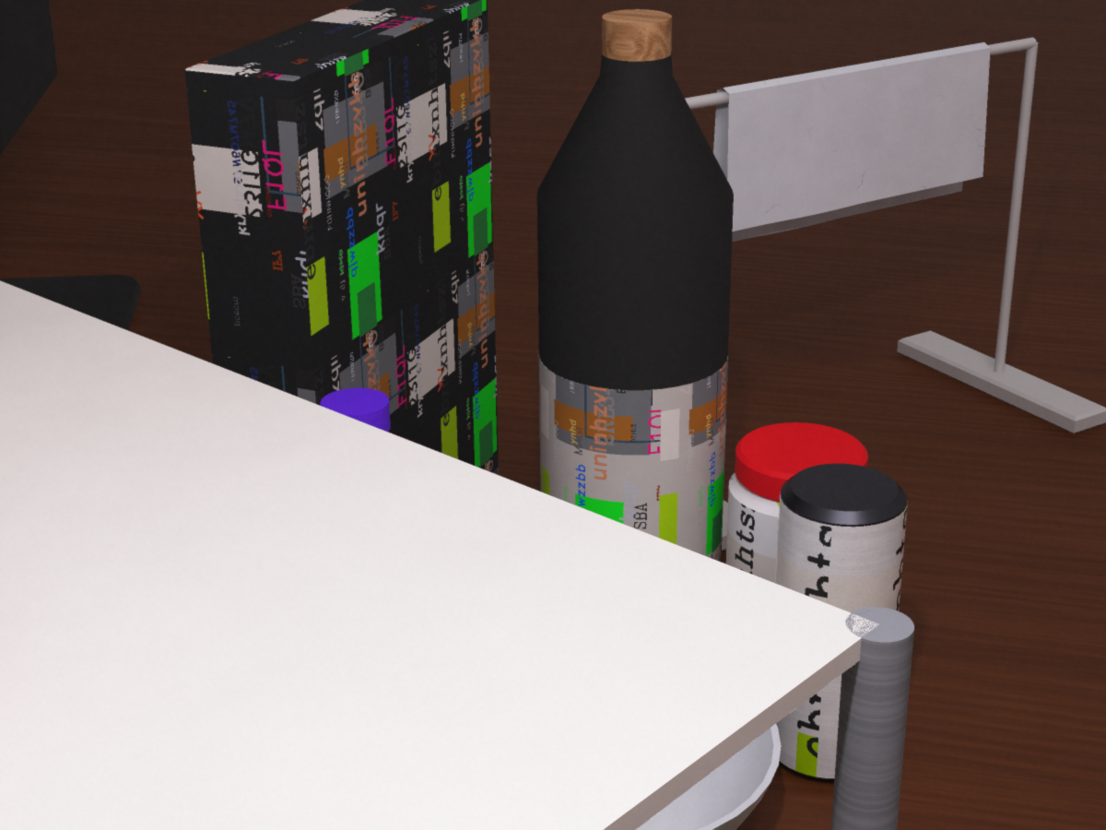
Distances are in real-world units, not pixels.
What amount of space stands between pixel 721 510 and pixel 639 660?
1.321ft

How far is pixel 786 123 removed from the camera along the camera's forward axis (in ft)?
3.24

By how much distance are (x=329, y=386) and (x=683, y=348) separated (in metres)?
0.18

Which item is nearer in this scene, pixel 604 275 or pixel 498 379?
pixel 604 275

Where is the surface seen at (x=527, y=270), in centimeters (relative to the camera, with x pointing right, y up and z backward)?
(-2.0, 11.3, -139.2)

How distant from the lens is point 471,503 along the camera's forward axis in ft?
1.74

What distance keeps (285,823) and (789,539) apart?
1.274 feet

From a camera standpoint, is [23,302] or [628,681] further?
[23,302]

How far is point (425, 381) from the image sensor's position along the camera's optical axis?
3.116ft

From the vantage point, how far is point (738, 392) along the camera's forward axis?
1172 mm

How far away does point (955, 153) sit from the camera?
1066 mm

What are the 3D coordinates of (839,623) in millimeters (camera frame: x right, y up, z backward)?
(75, -55, -466)

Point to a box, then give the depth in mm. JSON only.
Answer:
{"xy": [357, 214], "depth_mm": 852}

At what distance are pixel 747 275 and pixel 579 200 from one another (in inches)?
24.72

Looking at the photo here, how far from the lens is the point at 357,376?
87.8 cm

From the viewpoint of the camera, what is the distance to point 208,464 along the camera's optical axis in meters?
0.56

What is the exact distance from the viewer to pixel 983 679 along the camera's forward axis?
0.86 metres

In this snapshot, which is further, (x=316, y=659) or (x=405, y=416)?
(x=405, y=416)
